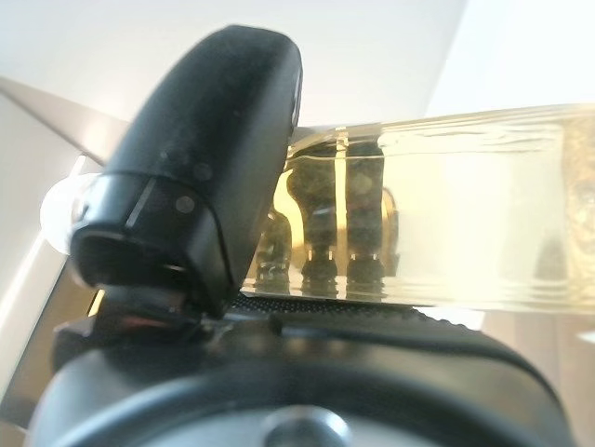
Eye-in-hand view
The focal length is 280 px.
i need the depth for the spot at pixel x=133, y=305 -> approximately 59 millimeters
